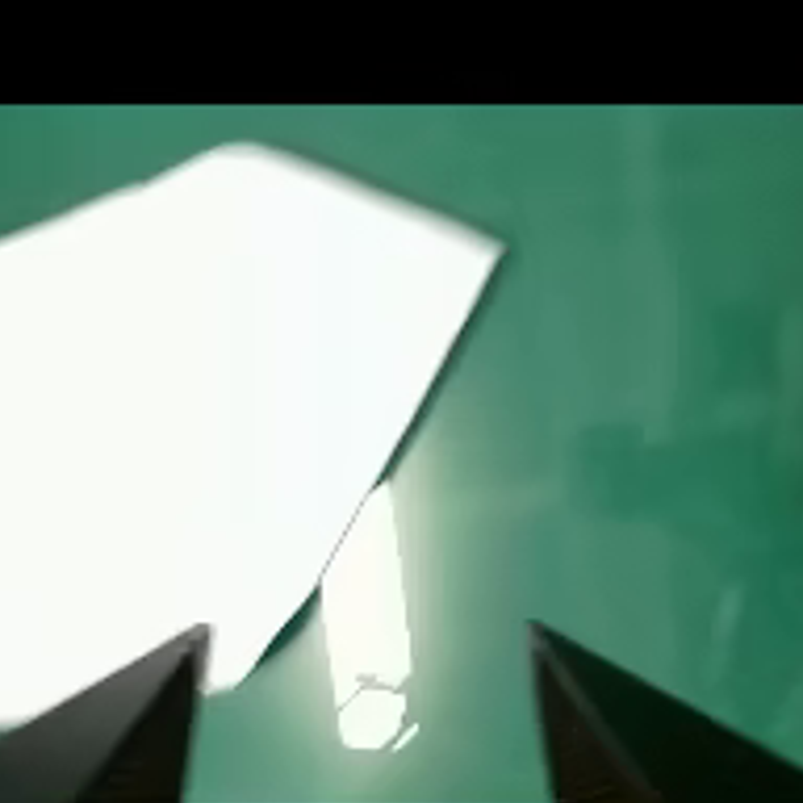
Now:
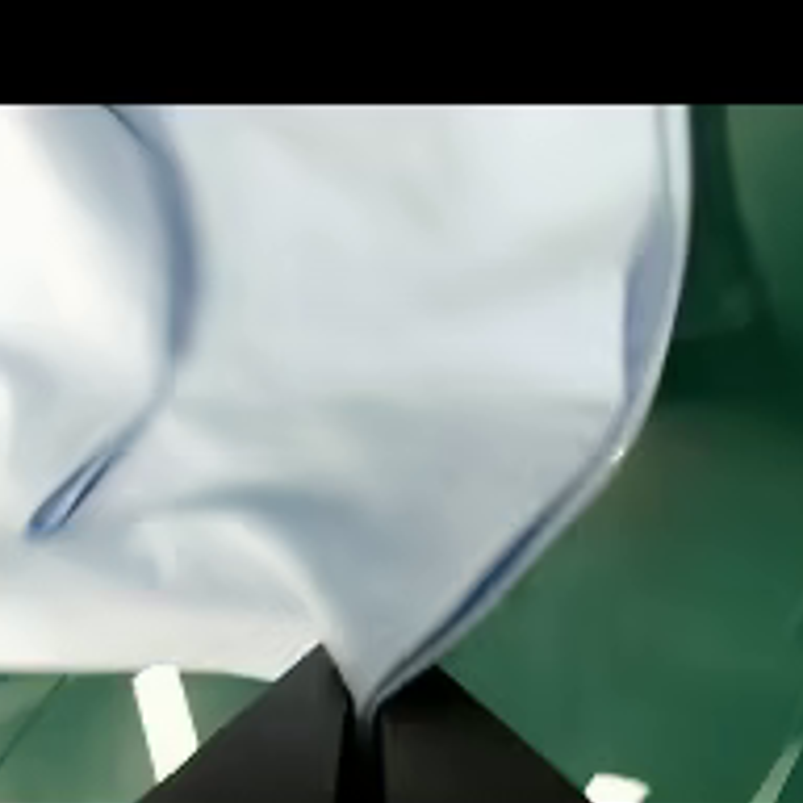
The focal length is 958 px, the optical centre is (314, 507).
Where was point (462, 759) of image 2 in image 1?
on the gripper
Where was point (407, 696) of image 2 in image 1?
on the gripper
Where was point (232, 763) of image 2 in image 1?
on the gripper
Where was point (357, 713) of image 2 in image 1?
on the gripper
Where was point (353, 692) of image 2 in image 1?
on the gripper
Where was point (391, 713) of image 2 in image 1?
on the gripper
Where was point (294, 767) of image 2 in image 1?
on the gripper
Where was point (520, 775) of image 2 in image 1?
on the gripper
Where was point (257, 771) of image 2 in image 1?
on the gripper
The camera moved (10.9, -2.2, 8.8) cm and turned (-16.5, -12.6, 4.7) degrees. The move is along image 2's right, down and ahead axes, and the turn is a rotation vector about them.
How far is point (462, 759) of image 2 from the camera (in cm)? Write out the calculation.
Same point in image 1: it moves with the camera, so can't triangulate
Depth by eye ≈ 11.6 cm
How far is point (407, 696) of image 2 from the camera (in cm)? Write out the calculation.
Same point in image 1: it moves with the camera, so can't triangulate
Depth by eye ≈ 13.7 cm
